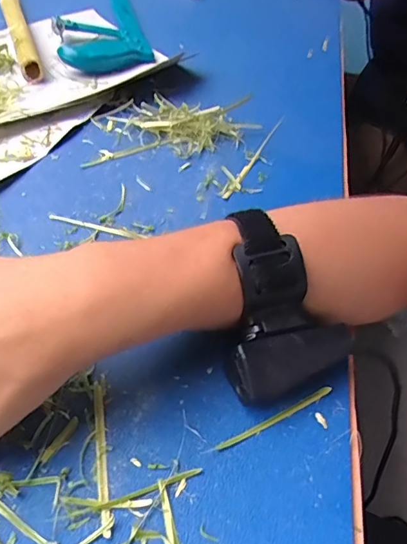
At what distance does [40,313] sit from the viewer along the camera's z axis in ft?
0.694

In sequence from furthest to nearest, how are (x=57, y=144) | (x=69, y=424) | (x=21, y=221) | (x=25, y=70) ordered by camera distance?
(x=25, y=70), (x=57, y=144), (x=21, y=221), (x=69, y=424)

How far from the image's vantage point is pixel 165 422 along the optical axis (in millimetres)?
257

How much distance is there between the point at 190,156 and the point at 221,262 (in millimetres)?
216

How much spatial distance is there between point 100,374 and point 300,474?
0.123 metres

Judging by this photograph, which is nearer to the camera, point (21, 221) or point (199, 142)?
point (21, 221)

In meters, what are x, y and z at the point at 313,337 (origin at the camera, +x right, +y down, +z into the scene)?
(0.061, 0.036, 0.265)

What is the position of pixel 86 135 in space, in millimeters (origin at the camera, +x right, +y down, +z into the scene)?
(-110, -127, 450)

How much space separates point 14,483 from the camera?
0.223 metres

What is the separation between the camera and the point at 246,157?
451 mm

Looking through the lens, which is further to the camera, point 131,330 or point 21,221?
point 21,221

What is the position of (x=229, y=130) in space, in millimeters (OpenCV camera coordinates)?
(24, -134, 465)

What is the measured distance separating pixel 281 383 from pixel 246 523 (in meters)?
0.072

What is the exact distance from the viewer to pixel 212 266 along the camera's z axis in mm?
246

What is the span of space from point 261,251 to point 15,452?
16.5cm

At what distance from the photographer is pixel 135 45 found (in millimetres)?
578

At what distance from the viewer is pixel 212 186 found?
0.410 meters

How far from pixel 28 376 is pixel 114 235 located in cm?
16.8

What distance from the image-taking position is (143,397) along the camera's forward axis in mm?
266

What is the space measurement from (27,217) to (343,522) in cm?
29.2

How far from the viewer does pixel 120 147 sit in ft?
1.449

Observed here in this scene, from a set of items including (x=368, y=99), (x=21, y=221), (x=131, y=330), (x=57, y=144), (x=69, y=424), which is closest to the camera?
(x=131, y=330)
